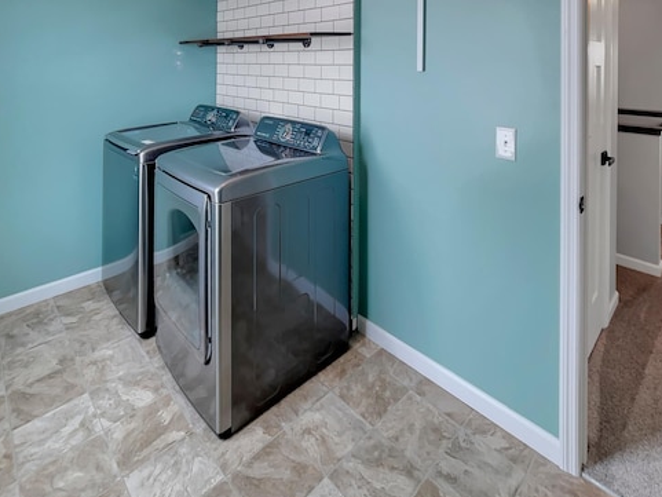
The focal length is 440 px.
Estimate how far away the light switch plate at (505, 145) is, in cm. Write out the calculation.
Endpoints: (505, 126), (505, 160)
Physical span ≈ 12.5 cm
Span in pixels = 160 - 126 = 34 px
Distance = focal length × physical span / span in pixels = 440 × 12.5 / 34 = 161.8 cm
